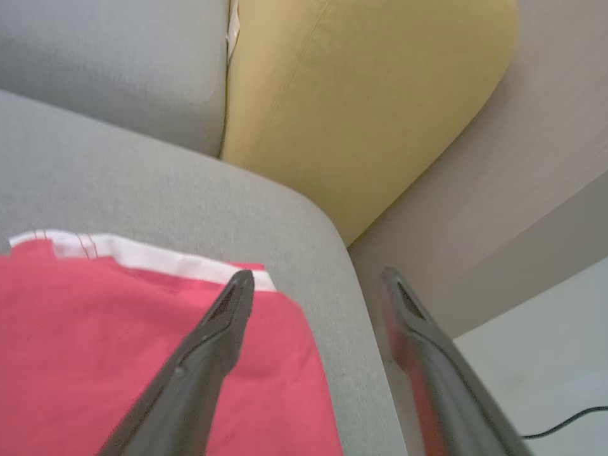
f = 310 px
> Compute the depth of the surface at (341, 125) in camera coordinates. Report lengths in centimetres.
Its depth is about 43.0 centimetres.
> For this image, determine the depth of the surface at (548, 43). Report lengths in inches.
About 15.6 inches from the camera.
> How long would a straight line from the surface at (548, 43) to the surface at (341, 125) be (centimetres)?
That's roughly 28.1 centimetres.
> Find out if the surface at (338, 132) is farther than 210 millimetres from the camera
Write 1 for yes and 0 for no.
1
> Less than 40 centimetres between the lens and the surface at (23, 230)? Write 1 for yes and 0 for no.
1
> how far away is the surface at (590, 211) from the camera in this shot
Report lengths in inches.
I'd say 13.9 inches.
